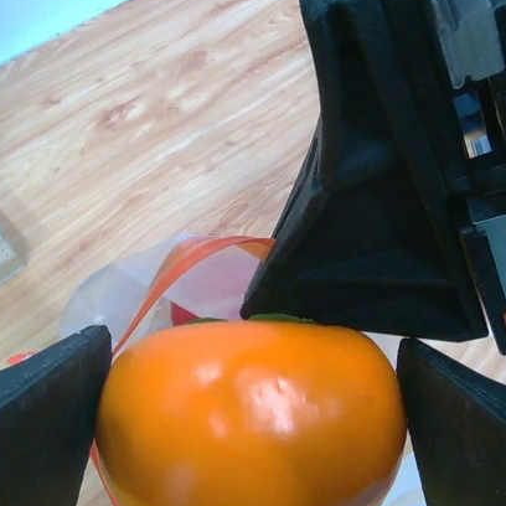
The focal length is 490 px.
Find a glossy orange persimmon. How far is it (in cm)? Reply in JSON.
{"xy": [252, 434], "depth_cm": 10.4}
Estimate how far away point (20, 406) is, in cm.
9.3
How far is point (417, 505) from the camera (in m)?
0.326
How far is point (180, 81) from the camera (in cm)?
52.3
